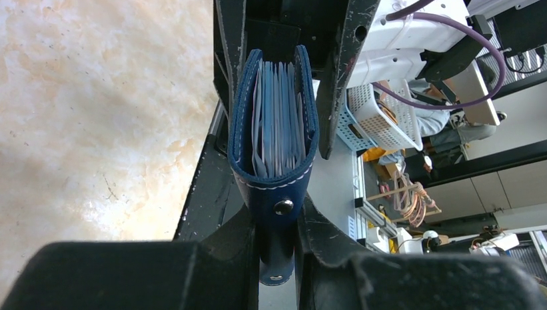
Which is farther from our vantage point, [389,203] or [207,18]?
[389,203]

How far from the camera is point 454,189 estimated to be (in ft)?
13.159

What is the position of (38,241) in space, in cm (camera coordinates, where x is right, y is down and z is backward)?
(-21.7, 8.0, -26.7)

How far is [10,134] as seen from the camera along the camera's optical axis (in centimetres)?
27.6

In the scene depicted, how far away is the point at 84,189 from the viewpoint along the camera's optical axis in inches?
12.22

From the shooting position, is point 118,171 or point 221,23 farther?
point 118,171

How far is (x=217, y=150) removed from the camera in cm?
48.1

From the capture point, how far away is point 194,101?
1.570ft

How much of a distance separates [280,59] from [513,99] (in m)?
4.679

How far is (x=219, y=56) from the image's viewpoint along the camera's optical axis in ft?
0.701

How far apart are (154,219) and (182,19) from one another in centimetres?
36.0

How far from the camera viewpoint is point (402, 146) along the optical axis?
0.855m

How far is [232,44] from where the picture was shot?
177 millimetres

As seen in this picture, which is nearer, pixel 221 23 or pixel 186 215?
pixel 221 23

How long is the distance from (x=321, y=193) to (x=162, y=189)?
16.56 inches

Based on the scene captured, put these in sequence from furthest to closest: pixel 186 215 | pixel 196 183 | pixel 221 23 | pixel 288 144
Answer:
pixel 196 183 → pixel 186 215 → pixel 221 23 → pixel 288 144

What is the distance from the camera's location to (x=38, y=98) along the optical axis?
30.4 cm

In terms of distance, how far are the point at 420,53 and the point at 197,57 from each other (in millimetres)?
369

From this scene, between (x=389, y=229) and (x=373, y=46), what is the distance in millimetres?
750

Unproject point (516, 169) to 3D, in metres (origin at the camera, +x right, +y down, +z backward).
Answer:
(3.108, 0.179, -3.573)

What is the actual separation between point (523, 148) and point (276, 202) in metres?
4.640

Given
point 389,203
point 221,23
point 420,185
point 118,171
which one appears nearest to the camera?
point 221,23

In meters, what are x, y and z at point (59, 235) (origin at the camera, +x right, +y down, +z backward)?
(-0.208, 0.078, -0.281)
